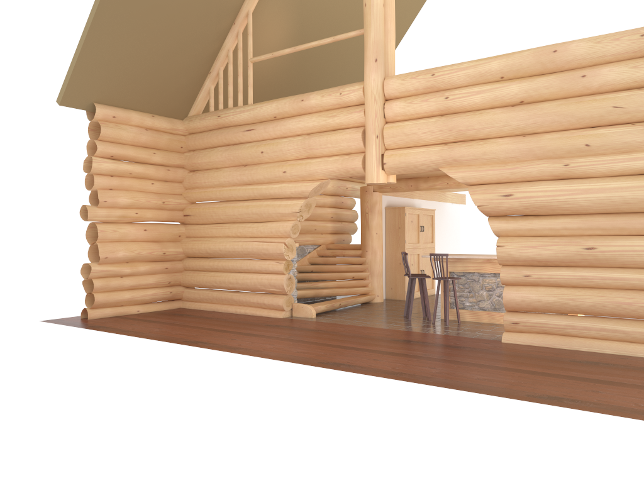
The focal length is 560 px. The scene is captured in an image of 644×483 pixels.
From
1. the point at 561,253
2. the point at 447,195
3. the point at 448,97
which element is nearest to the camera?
the point at 561,253

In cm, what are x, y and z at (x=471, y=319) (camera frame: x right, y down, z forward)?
(287, 150, 1071)

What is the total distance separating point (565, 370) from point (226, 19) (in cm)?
964

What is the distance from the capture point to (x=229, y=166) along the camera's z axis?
1236cm

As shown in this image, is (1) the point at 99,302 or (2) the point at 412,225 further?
(2) the point at 412,225

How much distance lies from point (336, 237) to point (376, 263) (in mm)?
1509

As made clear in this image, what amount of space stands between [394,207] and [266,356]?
25.2ft

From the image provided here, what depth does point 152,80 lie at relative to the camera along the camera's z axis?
11.8 meters

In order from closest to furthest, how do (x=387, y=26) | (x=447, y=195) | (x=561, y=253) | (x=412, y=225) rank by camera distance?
(x=561, y=253), (x=387, y=26), (x=412, y=225), (x=447, y=195)

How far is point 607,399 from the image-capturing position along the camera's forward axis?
18.3ft

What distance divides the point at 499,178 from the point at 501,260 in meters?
1.28

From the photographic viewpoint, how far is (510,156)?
8.60 m

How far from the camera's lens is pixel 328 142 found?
34.7 ft

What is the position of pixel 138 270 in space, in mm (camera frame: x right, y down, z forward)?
(-3989, 634, 12093)

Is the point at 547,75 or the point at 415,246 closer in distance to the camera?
the point at 547,75

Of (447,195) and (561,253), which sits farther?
(447,195)

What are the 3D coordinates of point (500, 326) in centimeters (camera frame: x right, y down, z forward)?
(322, 154, 1007)

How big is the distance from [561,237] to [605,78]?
2.31 metres

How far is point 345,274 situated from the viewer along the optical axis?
13.7 m

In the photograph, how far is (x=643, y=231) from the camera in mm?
7650

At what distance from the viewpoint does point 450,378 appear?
640 cm

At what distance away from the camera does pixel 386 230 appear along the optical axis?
14627 millimetres

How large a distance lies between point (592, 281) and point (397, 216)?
6901mm
